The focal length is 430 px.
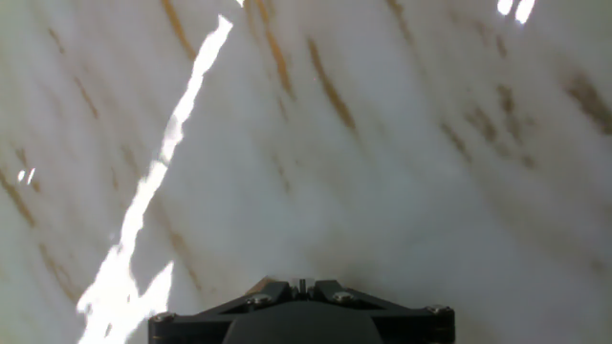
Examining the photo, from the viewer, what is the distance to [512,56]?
256 mm

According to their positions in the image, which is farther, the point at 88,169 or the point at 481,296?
the point at 88,169

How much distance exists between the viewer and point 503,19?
0.256 m

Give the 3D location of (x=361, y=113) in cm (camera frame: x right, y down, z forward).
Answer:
(3.5, -3.6, 28.1)

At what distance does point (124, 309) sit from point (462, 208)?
0.855 feet

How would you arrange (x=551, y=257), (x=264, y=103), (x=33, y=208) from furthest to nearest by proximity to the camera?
(x=33, y=208)
(x=264, y=103)
(x=551, y=257)

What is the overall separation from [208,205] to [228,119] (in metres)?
0.064

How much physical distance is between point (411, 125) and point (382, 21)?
0.225 feet

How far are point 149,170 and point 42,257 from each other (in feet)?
0.411

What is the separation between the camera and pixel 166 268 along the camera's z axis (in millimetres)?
324

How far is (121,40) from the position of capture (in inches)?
12.77

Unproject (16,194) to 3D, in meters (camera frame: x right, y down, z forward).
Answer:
(-0.241, 0.022, 0.358)

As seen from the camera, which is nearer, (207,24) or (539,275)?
(539,275)

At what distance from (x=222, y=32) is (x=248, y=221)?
0.438 ft

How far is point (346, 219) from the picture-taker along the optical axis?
287 millimetres

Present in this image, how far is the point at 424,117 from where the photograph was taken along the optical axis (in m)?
0.271

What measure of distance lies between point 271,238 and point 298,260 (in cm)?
2.5

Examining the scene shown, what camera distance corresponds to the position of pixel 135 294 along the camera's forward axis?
333 mm

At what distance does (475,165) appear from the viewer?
0.264 m

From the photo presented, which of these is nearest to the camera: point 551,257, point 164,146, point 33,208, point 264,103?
point 551,257

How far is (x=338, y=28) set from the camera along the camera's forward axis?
28.2 cm

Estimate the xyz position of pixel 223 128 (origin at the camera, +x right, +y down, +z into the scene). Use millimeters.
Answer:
(-61, -28, 307)

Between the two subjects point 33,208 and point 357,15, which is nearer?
point 357,15
